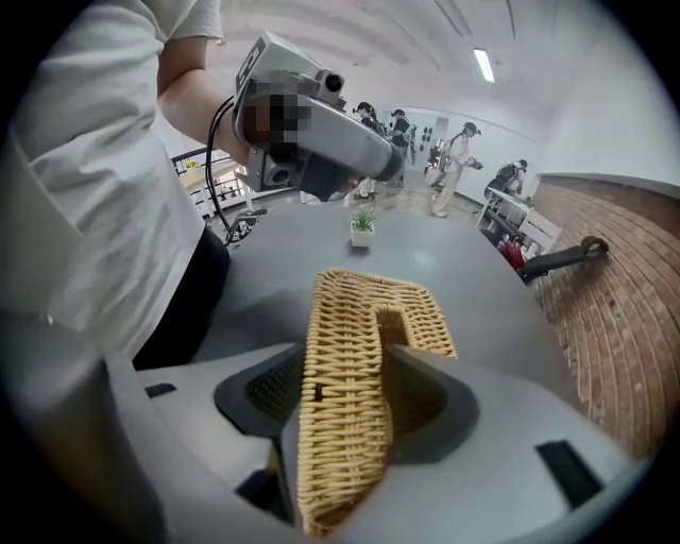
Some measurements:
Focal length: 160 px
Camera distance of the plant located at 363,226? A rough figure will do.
0.36 metres

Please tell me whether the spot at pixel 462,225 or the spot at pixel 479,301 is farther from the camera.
the spot at pixel 462,225

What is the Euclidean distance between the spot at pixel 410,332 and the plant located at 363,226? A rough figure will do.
0.27 metres

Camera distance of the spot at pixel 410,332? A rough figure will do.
0.13 metres

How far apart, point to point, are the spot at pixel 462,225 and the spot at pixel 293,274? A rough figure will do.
0.62 metres

